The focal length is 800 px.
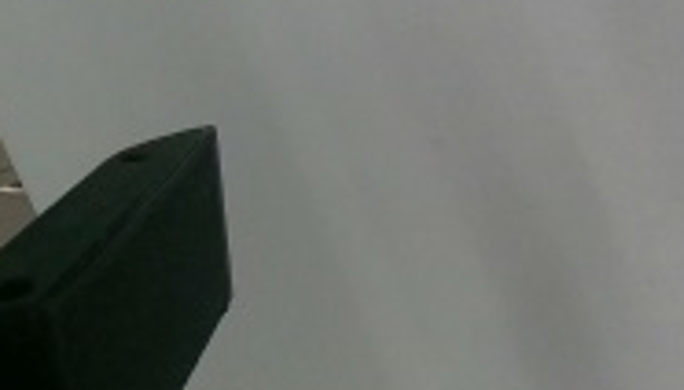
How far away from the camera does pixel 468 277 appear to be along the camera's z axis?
199mm

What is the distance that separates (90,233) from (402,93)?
0.416 feet

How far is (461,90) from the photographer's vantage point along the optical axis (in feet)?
0.64

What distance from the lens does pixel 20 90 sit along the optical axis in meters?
0.21

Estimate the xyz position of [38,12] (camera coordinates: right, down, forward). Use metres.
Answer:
(-0.073, -0.045, 0.207)

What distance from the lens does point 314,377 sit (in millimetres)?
208

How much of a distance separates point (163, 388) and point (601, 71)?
0.452ft

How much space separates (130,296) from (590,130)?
0.14m

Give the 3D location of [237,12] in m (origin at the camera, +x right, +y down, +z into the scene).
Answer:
(-0.025, -0.045, 0.200)

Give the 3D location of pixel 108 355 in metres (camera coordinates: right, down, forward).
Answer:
(-0.020, 0.014, 0.077)

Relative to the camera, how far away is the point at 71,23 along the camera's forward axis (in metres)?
0.21

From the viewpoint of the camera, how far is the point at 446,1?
0.19 metres

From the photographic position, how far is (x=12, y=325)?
6.8cm

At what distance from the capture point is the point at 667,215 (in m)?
0.19

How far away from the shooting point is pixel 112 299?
0.08 metres

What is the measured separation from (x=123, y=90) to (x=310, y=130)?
0.05 meters

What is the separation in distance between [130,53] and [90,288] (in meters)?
0.14
